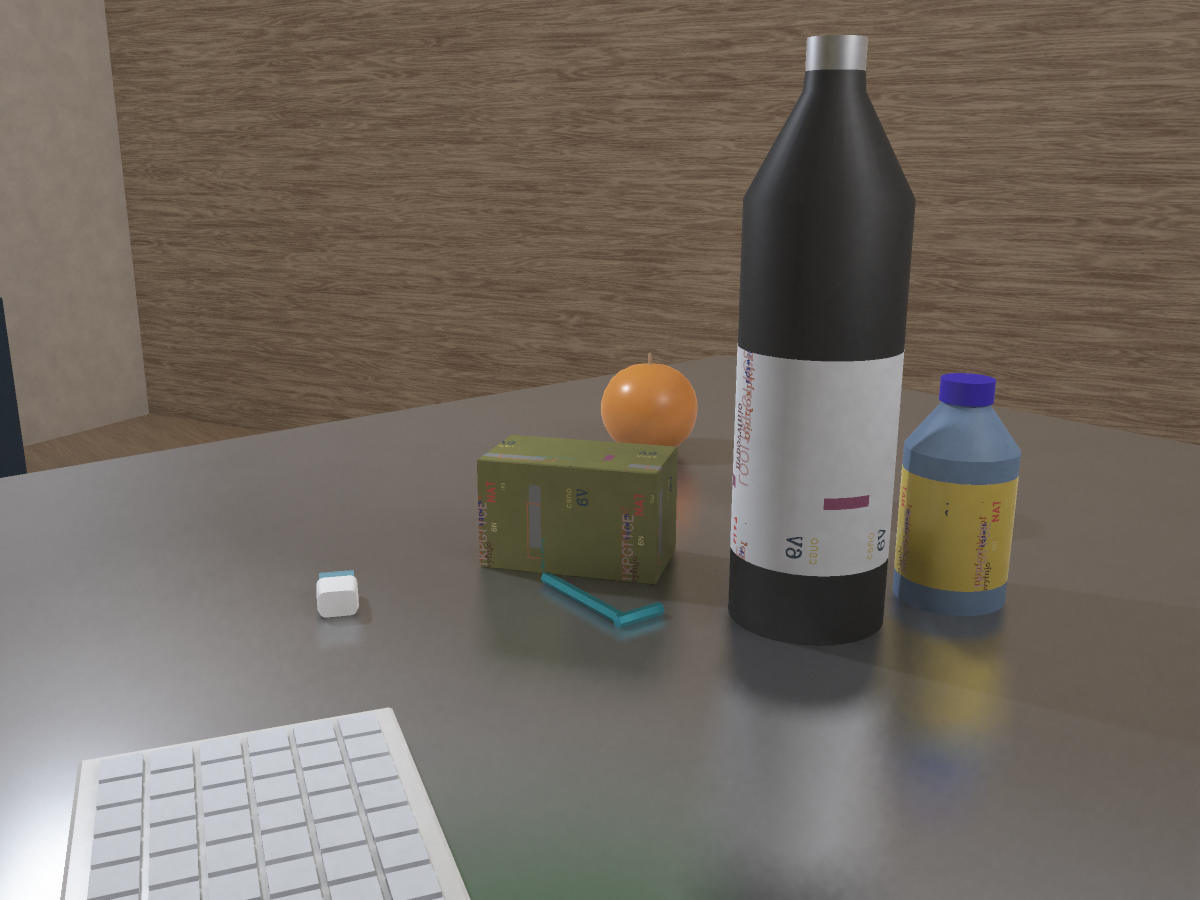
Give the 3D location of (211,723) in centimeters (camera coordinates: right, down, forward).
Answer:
(-18.0, 12.7, 51.1)

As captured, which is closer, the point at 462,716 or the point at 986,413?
the point at 462,716

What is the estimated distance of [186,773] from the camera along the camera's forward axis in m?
0.439

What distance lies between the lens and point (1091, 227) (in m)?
2.788

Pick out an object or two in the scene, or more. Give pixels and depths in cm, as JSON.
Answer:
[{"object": "plug", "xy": [337, 594], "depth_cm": 62.1}, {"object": "box", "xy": [578, 508], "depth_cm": 67.2}]

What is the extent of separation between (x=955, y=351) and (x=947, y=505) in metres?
2.535

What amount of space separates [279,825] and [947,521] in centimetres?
39.0

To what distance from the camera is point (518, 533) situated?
0.687 meters

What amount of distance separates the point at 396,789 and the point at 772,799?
0.500ft

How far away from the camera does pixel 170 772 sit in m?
0.440

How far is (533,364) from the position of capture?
11.879ft

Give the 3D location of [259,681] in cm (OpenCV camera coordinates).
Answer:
(-17.0, 11.6, 55.1)

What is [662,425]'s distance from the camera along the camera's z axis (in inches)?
36.22

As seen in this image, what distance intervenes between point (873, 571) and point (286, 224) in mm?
3688

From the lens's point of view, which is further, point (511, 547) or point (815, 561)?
point (511, 547)

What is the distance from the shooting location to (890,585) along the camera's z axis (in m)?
0.673

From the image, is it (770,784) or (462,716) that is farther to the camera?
(462,716)

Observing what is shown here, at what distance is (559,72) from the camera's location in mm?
3334
